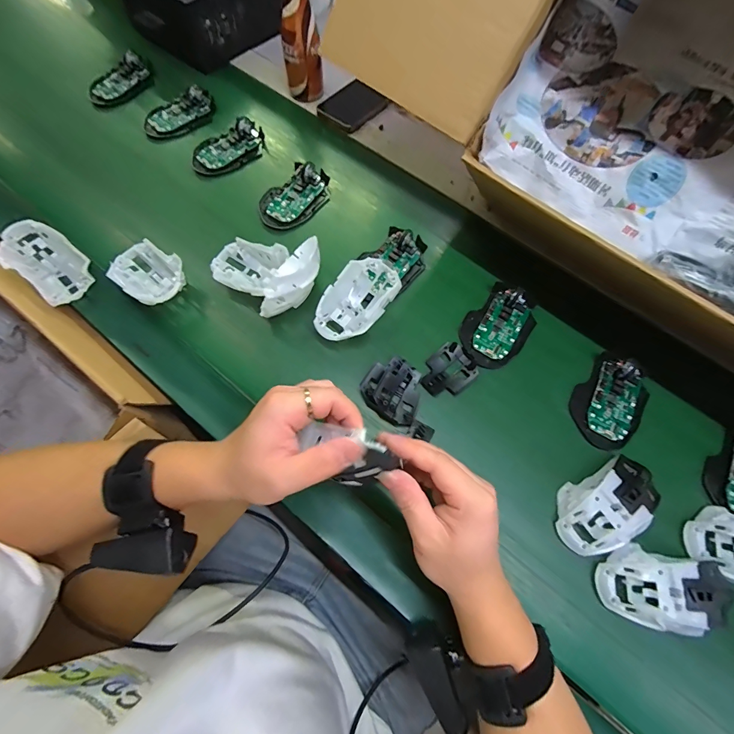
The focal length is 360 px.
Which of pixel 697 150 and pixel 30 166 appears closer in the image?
pixel 697 150

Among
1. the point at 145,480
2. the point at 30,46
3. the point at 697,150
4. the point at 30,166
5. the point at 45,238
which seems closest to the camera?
the point at 145,480

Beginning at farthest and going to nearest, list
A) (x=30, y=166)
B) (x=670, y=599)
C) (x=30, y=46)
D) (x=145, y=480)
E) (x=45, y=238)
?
(x=30, y=166) → (x=30, y=46) → (x=45, y=238) → (x=670, y=599) → (x=145, y=480)

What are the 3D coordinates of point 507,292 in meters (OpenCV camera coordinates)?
(0.172, -0.091, 0.438)

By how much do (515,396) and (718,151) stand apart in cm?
30.2

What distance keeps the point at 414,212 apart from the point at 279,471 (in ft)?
1.46

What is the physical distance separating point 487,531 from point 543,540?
0.552 feet

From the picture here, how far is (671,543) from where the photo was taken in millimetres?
363

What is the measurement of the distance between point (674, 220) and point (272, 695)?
0.59 m

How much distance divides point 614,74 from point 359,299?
1.109 ft

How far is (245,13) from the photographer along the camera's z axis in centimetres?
59.4

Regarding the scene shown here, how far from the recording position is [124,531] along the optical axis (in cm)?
27.8

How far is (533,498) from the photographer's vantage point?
0.40 metres

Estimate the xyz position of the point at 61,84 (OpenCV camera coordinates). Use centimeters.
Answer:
(-61.8, -57.2, 72.4)

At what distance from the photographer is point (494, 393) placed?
0.45 meters

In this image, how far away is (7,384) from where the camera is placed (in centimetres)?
62.9

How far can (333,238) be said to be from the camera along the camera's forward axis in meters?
0.51

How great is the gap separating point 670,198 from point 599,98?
0.408 feet

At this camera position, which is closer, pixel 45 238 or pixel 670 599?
pixel 670 599

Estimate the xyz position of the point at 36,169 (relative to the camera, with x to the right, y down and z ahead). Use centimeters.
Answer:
(-71.5, -42.7, 77.6)

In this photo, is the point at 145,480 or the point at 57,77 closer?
the point at 145,480

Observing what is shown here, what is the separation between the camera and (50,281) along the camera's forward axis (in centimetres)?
44.4

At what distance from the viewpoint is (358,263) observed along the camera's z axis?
0.43m
